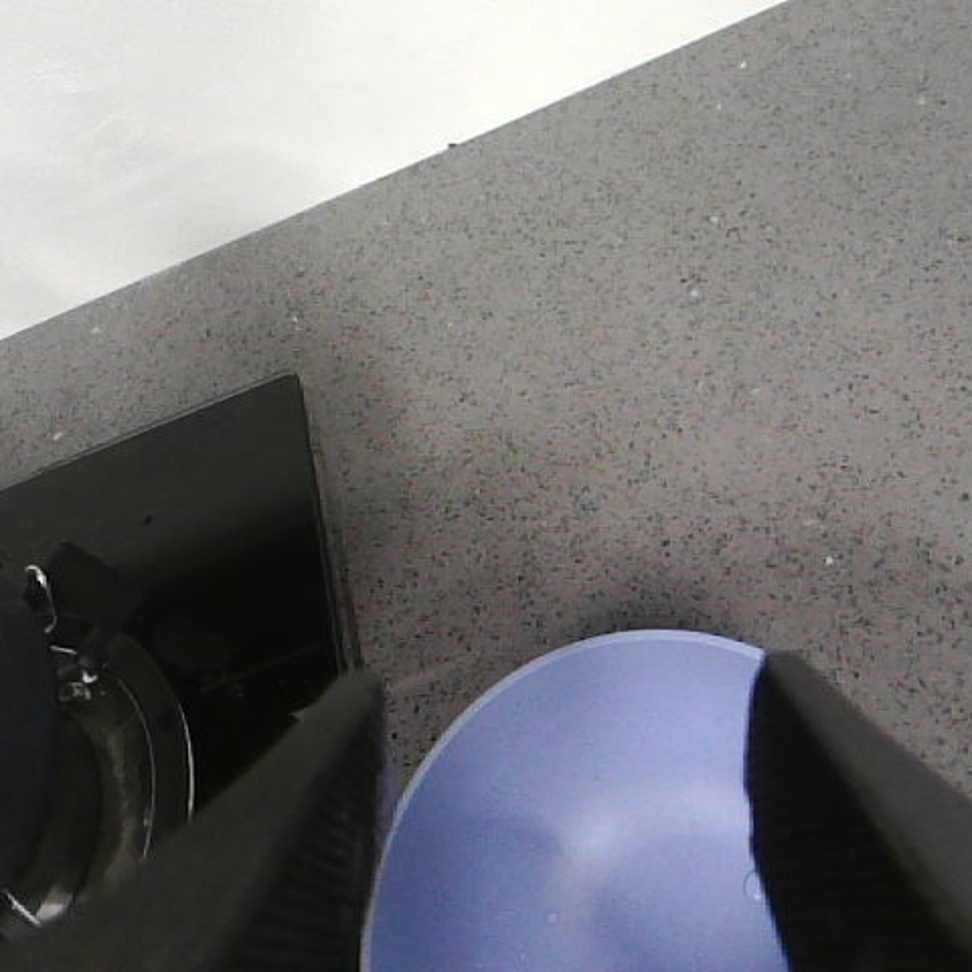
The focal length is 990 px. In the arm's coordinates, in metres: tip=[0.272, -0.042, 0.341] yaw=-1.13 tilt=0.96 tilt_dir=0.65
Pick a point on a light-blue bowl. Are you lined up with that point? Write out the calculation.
Light-blue bowl: pixel (570, 835)
Where the gripper would land if it went straight down: (796, 951)
Error right in the image ≈ -0.065 m
Error up in the image ≈ 0.036 m
Image right, in the arm's axes = (cos(yaw), sin(yaw)) = (cos(-1.13), sin(-1.13)) = (0.427, -0.904)
Image up, in the arm's axes = (-sin(yaw), cos(yaw)) = (0.904, 0.427)
Move = error right * image right + error up * image up = -0.065 * (0.427, -0.904) + 0.036 * (0.904, 0.427) = (0.005, 0.074) m
Goal = tip + move = (0.272, -0.042) + (0.005, 0.074) = (0.277, 0.032) m
Length of the move = sqrt(0.005^2 + 0.074^2) = 0.074 m
Lined up (within 0.02 m)? 0.074 >= 0.02, so no
